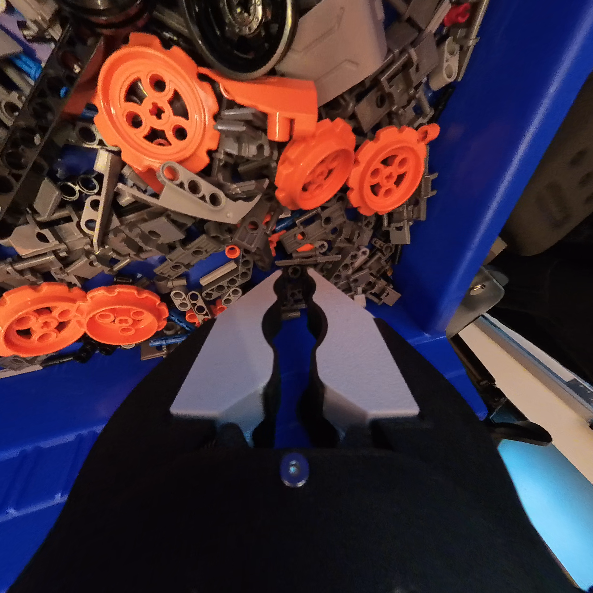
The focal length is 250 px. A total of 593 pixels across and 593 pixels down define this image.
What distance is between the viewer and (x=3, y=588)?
0.089 meters

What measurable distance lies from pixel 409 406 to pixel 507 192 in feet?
0.348

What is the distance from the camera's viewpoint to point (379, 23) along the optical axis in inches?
3.34

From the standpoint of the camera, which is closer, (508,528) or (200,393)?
(508,528)

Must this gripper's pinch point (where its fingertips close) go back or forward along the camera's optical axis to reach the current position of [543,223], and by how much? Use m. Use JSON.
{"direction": "forward", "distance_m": 0.026}

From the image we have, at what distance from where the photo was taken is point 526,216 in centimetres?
17.0

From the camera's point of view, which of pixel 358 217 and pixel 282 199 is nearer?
pixel 282 199

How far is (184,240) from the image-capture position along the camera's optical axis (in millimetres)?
123

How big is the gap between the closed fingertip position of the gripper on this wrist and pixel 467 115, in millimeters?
109

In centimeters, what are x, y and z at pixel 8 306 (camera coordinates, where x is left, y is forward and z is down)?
(11.8, 10.2, 0.4)

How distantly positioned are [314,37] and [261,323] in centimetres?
9.7

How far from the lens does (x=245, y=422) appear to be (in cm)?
6.9

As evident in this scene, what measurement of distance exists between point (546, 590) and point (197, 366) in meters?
0.082

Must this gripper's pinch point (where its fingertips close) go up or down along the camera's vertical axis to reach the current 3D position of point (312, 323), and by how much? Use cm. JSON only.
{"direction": "down", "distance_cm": 2.7}

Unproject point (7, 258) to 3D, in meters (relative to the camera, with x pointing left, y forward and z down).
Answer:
(0.114, 0.098, -0.015)

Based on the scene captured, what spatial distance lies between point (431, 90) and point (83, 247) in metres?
0.169

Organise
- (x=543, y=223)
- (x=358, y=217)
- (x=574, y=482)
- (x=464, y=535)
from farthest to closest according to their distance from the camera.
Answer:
1. (x=574, y=482)
2. (x=543, y=223)
3. (x=358, y=217)
4. (x=464, y=535)

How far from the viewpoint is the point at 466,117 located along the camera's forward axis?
11.2cm

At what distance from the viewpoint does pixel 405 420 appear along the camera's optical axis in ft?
0.203

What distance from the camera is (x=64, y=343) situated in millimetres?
125

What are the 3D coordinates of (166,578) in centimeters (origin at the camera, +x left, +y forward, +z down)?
(1.9, 3.7, 4.2)

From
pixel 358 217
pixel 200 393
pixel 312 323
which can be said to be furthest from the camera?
pixel 358 217

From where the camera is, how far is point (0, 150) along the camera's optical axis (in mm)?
69

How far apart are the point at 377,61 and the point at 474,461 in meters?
0.121

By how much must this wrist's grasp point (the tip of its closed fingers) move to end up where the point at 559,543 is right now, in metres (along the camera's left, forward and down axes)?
(-1.529, 1.295, 1.451)

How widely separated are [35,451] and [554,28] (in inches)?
10.52

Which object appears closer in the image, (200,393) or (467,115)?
(200,393)
